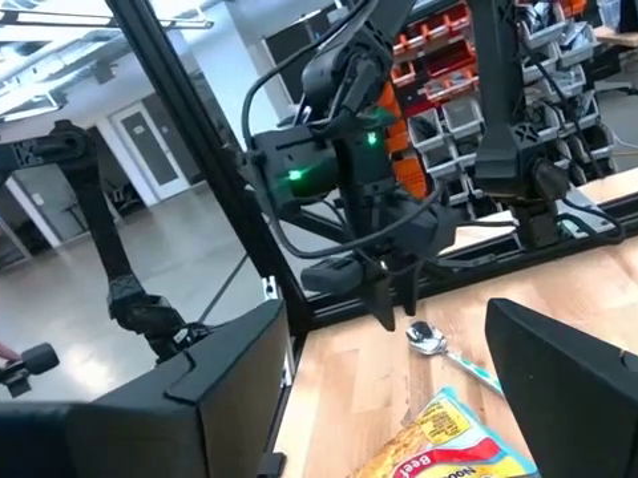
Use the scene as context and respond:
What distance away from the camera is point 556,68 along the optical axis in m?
1.803

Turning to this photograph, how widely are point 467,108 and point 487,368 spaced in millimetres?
1819

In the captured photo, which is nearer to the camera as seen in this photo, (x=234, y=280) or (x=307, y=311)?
(x=307, y=311)

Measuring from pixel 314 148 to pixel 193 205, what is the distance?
5.119m

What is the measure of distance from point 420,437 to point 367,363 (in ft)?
0.600

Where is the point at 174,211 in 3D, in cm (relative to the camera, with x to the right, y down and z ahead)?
(-173.1, -32.9, 529.5)

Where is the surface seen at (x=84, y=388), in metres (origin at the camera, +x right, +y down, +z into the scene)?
(-1.498, 0.959, 2.817)

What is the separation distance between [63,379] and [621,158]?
3877 millimetres

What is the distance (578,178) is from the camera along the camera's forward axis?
1967mm

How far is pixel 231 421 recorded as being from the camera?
7.1 cm

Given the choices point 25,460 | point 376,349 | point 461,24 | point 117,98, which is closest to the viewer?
point 25,460

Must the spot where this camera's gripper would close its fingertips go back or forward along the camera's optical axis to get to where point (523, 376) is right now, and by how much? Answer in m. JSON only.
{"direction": "back", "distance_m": 0.022}

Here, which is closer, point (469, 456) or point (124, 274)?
point (469, 456)

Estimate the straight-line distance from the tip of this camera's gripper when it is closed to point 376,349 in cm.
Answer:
45.6

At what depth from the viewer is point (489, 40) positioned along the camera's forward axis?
472mm

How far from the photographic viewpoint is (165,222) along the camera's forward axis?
213.45 inches

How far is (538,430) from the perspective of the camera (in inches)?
3.17

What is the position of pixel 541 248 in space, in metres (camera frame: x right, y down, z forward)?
(0.292, 0.013, 0.543)

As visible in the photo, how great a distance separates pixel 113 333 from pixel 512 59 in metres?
3.587

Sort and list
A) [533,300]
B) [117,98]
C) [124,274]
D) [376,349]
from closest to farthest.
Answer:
[533,300] → [376,349] → [124,274] → [117,98]

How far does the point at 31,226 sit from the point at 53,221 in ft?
0.780

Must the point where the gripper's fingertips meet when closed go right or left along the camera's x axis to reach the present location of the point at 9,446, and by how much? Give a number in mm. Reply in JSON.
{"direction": "left", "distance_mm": 43}

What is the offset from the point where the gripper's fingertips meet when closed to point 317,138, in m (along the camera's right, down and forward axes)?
(-0.018, -0.107, 0.267)

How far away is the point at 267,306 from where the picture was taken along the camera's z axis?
0.330 feet

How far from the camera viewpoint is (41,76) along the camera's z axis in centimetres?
484.0

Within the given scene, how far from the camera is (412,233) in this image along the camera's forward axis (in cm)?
38.3

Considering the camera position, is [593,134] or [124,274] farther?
[593,134]
